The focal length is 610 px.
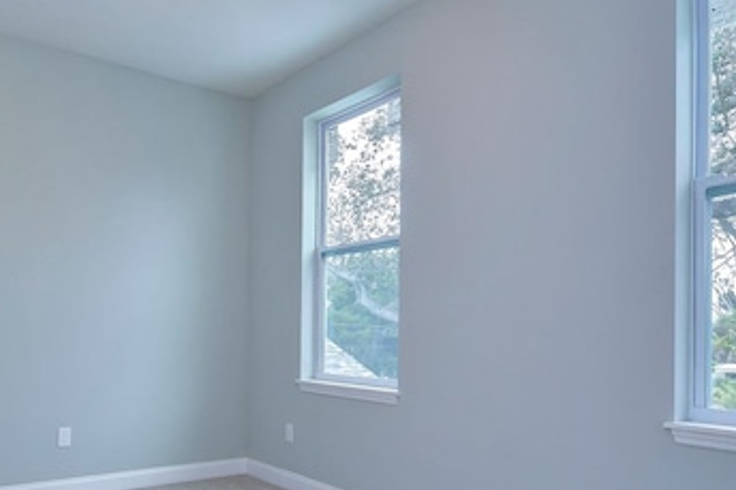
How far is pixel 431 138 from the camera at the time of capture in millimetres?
3383

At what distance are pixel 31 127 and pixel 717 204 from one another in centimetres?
354

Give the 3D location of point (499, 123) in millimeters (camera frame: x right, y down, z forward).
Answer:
(576, -553, 3096)

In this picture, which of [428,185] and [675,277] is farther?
[428,185]

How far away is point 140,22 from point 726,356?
3.25 meters

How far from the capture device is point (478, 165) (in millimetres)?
3159

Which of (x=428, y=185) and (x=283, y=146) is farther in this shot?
(x=283, y=146)

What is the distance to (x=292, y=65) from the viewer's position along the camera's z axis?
423 centimetres

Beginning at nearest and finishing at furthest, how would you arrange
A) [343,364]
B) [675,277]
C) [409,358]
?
[675,277]
[409,358]
[343,364]

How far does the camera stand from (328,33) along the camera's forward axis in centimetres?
380

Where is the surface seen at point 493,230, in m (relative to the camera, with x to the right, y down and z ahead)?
(0.56, -0.06, 3.07)

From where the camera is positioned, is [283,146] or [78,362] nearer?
[78,362]

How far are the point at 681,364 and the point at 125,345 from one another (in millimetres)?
3094

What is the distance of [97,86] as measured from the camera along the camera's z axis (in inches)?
153

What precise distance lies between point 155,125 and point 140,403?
1962mm

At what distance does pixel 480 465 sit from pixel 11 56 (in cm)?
355

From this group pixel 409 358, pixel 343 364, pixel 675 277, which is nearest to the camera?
pixel 675 277

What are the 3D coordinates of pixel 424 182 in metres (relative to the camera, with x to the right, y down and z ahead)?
(0.27, -0.31, 3.39)

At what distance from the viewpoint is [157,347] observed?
4.02m

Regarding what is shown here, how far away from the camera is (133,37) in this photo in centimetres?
364

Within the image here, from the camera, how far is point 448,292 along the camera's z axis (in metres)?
3.22

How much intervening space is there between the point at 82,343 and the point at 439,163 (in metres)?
2.45

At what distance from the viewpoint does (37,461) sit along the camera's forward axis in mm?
3342
